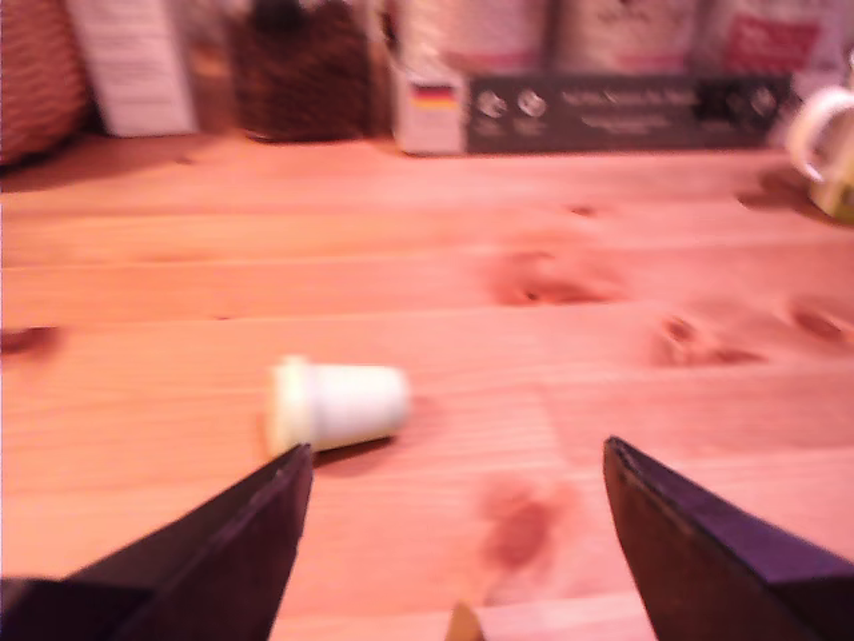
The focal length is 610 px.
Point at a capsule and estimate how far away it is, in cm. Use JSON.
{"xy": [338, 405], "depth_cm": 19.8}
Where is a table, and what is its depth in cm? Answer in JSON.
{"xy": [561, 212], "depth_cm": 35.9}
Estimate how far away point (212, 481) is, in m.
0.21
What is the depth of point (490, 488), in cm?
20.7
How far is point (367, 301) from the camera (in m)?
0.29
